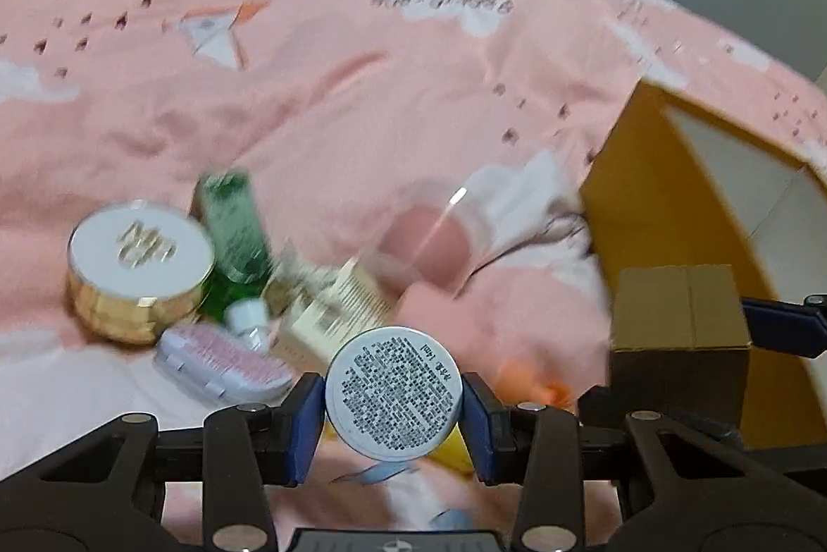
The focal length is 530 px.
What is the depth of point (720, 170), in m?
0.398
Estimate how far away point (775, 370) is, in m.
0.184
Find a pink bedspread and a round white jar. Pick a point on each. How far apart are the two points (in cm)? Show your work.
Pink bedspread: at (253, 72), depth ≈ 39.3 cm
Round white jar: at (391, 402), depth ≈ 13.8 cm
Gap in the image plane ≈ 22.1 cm
Depth gap = 39.3 - 13.8 = 25.5 cm
Distance = sqrt(gap in the image plane^2 + depth gap^2) = sqrt(22.1^2 + 25.5^2) = 33.7 cm
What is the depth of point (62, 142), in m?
0.250
